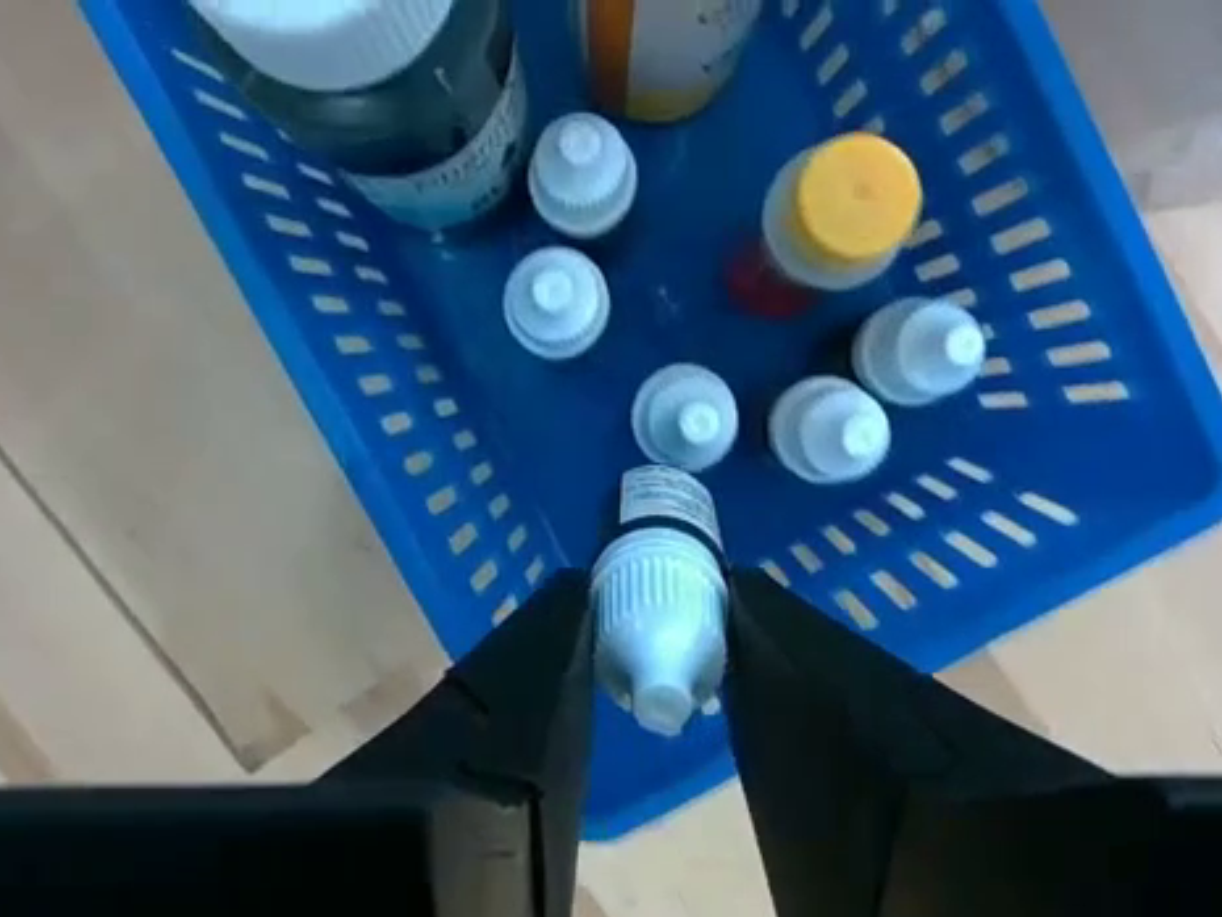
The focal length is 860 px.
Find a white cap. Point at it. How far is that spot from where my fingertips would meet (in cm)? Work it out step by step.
Where the fingertips would meet: pixel (674, 617), depth ≈ 10.9 cm
White cap: pixel (558, 287), depth ≈ 12.8 cm
Ahead = object depth − fingertip depth = 12.8 − 10.9 = 1.9 cm
Right of the fingertips ≈ -1.6 cm
Down from the fingertips ≈ -4.6 cm
Straight-line distance = √(ahead² + right² + down²) = √(1.9² + (-1.6)² + (-4.6)²) = 5.2 cm
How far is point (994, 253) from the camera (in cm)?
14.1
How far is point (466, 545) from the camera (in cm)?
13.6
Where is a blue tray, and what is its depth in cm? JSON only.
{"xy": [1049, 476], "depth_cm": 14.4}
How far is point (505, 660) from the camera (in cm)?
7.8
